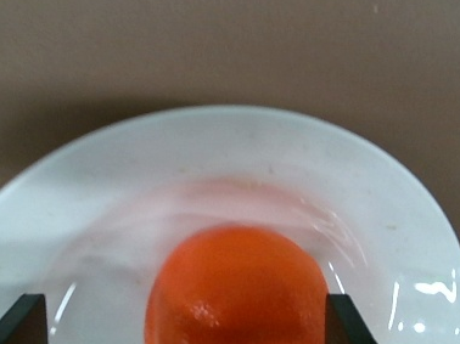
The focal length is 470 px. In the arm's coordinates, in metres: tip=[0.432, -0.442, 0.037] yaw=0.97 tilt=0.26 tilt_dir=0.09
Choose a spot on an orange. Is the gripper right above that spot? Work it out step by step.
Orange: pixel (235, 302)
Spot straight below the gripper: (187, 303)
Offset right in the image ≈ 0.015 m
Offset up in the image ≈ 0.007 m
Image right, in the arm's axes = (cos(yaw), sin(yaw)) = (cos(0.97), sin(0.97)) = (0.565, 0.825)
Image up, in the arm's axes = (-sin(yaw), cos(yaw)) = (-0.825, 0.565)
Move = offset right · image right + offset up · image up = 0.015 · (0.565, 0.825) + 0.007 · (-0.825, 0.565) = (0.003, 0.016) m
New position = tip + move = (0.432, -0.442) + (0.003, 0.016) = (0.435, -0.426) m
Distance to move = √(0.003² + 0.016²) = 0.016 m
Lined up (within 0.02 m)? 0.016 < 0.02, so yes
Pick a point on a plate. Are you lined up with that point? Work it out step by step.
Plate: pixel (82, 230)
Spot straight below the gripper: (187, 303)
Offset right in the image ≈ -0.037 m
Offset up in the image ≈ 0.015 m
Image right, in the arm's axes = (cos(yaw), sin(yaw)) = (cos(0.97), sin(0.97)) = (0.565, 0.825)
Image up, in the arm's axes = (-sin(yaw), cos(yaw)) = (-0.825, 0.565)
Move = offset right · image right + offset up · image up = -0.037 · (0.565, 0.825) + 0.015 · (-0.825, 0.565) = (-0.033, -0.022) m
New position = tip + move = (0.432, -0.442) + (-0.033, -0.022) = (0.399, -0.464) m
Distance to move = √((-0.033)² + (-0.022)²) = 0.040 m
Lined up (within 0.02 m)? 0.040 ≥ 0.02, so no
